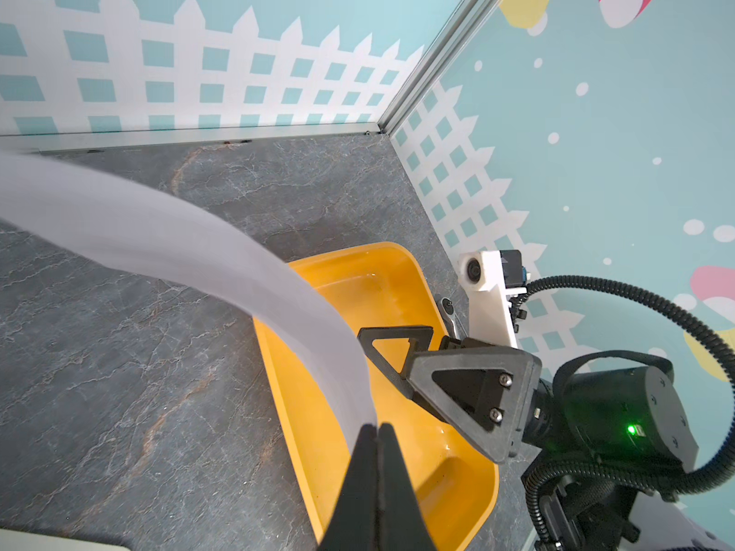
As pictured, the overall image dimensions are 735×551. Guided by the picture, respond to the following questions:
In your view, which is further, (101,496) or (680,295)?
(680,295)

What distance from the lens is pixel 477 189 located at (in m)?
0.57

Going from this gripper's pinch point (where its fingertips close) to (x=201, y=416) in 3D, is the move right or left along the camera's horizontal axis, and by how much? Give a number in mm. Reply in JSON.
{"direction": "left", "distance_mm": 174}

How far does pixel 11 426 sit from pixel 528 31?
72.3cm

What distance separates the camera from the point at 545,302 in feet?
1.78

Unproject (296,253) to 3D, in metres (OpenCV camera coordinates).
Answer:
(-0.101, -0.030, 0.443)

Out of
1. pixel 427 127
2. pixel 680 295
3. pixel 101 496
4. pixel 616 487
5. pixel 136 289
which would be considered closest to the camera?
pixel 616 487

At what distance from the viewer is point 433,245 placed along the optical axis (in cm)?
59.7

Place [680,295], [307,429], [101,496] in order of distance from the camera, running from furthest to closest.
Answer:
[680,295] → [307,429] → [101,496]

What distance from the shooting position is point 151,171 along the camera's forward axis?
379 mm

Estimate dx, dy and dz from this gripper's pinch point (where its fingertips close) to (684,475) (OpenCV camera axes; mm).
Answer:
(195, 68, 94)

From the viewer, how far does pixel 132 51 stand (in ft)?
1.07

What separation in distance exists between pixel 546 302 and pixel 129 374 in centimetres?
59.8

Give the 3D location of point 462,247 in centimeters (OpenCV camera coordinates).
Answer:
(19.8, -5.6, 63.4)

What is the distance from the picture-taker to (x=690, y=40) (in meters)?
0.33

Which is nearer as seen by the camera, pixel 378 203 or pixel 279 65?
pixel 279 65

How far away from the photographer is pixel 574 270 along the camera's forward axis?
0.49 meters

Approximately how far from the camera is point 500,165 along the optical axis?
0.53 metres

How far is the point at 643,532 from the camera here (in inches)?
8.71

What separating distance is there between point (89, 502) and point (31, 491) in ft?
0.14

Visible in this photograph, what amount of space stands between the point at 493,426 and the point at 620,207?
401 millimetres

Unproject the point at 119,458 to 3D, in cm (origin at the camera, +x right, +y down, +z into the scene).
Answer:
(-22.5, 15.6, 28.8)

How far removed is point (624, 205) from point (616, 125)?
3.95 inches

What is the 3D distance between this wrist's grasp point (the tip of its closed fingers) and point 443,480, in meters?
0.42

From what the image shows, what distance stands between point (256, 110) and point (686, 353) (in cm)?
69.7

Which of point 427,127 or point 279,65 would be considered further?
point 427,127

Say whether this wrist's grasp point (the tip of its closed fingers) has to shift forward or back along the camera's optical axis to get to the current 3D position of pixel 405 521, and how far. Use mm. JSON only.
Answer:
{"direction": "back", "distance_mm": 35}
